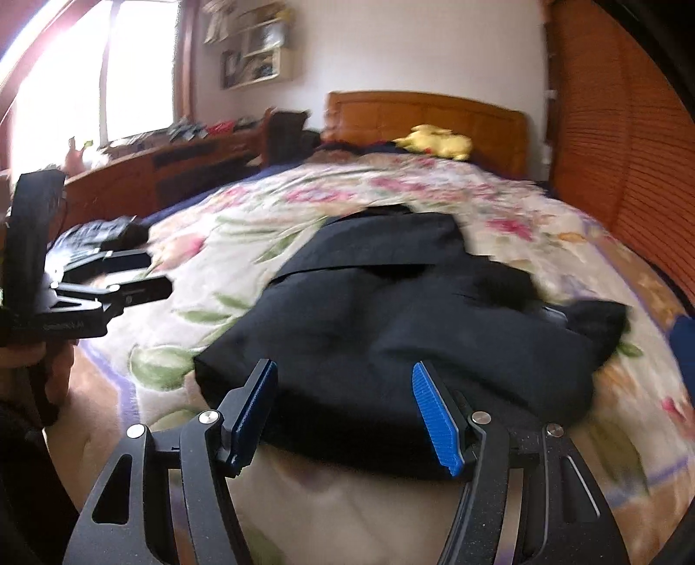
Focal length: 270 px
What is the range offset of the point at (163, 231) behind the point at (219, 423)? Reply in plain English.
In this image, the point at (163, 231) is behind the point at (219, 423) by roughly 0.506 m.
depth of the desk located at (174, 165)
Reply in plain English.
The camera sees the desk located at (174, 165) at a depth of 1.067 m.
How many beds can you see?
There is one bed.
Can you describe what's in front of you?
A dark piece of clothing is spread on a bed with a floral cover in a bedroom, with a wooden headboard at the back, a bright window on the left and gripper fingers in the foreground.
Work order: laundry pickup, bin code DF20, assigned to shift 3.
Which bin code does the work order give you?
The bin code is DF20.
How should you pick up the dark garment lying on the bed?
Pinch a raised fold of the fabric between your fingers and lift it slowly so it doesn't snag or drag on the bedding.
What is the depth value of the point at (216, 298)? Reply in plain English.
Relative to the camera, the point at (216, 298) sits at a depth of 0.335 m.
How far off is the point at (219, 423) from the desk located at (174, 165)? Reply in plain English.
A straight line from the desk located at (174, 165) to the point at (219, 423) would be 1.482 m long.
